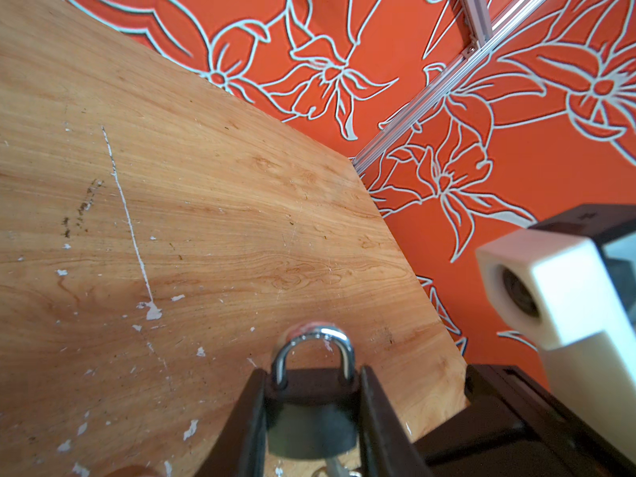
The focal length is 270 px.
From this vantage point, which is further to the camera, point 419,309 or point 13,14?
point 419,309

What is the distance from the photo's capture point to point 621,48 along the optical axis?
1.602 feet

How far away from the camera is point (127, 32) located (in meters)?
0.357

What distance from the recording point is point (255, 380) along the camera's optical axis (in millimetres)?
84

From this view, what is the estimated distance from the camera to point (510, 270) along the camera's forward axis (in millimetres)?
100

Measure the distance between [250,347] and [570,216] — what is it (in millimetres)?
219

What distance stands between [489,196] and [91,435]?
27.85 inches

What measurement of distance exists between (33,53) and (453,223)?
72.8 cm

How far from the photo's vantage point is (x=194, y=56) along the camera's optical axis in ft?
1.363

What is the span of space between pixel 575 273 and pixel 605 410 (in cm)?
5.5

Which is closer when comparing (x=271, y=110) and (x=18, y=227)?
(x=18, y=227)

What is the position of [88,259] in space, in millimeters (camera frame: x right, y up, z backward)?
(-156, -13, -177)

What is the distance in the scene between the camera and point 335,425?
79mm

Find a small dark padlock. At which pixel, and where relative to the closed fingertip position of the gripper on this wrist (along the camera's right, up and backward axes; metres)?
(311, 416), offset (0.002, 0.002, 0.021)

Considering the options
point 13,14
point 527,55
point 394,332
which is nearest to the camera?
point 13,14

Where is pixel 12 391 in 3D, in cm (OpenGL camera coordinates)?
(-14.8, -6.9, -12.7)

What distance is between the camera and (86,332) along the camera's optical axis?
15.8 centimetres

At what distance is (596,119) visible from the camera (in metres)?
0.504
